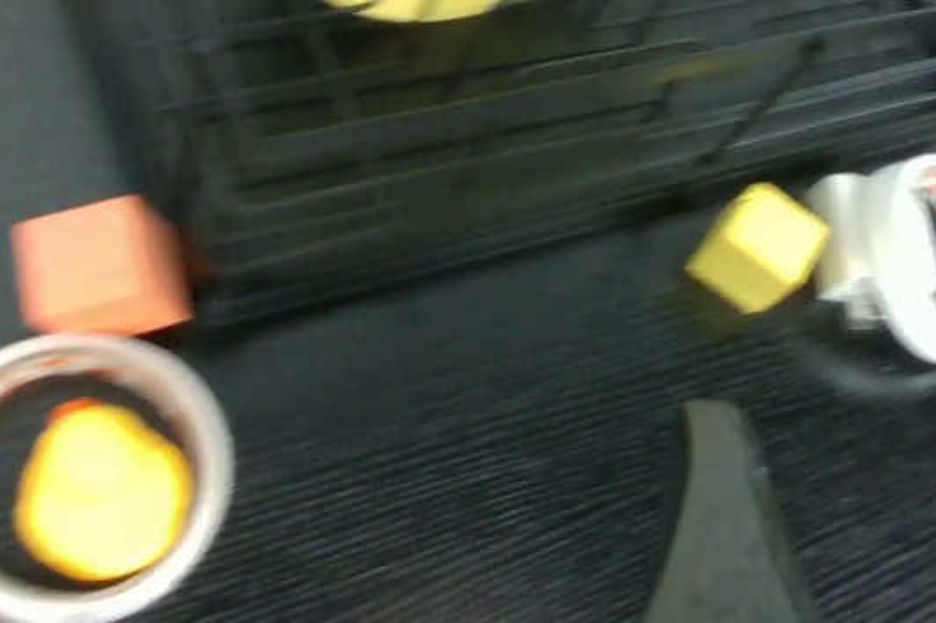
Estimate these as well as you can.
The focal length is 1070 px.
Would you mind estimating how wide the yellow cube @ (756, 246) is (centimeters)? 4.7 cm
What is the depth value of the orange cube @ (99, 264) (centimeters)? 35.9 cm
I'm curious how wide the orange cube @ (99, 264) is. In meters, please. 0.058 m
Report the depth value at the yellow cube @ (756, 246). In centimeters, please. 46.9 cm
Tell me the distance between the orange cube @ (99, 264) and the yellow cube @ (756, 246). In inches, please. 10.6 in
